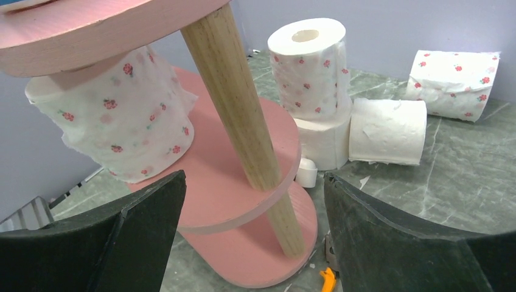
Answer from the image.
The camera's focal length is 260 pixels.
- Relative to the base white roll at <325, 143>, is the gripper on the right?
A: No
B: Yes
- A
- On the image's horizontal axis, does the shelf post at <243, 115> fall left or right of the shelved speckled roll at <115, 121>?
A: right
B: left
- A
